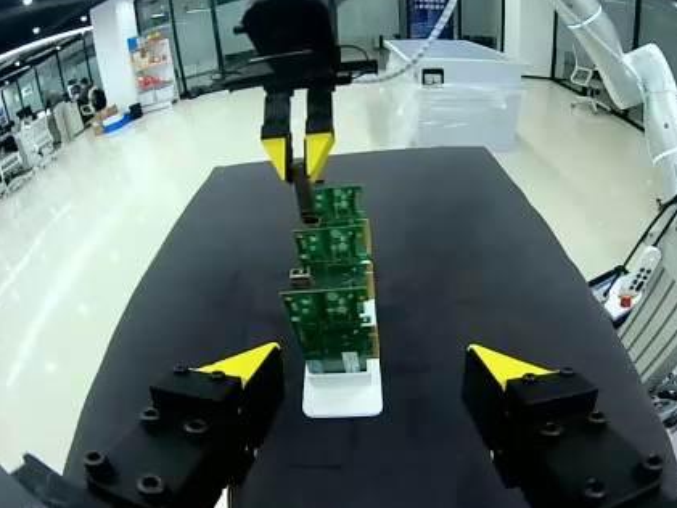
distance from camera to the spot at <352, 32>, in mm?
I'd estimate 4410 millimetres.
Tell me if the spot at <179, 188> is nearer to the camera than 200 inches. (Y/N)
Y
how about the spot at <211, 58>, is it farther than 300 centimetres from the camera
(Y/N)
Y
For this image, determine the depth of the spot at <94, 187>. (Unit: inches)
117.0 inches from the camera.
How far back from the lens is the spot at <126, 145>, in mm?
About 3907 millimetres.
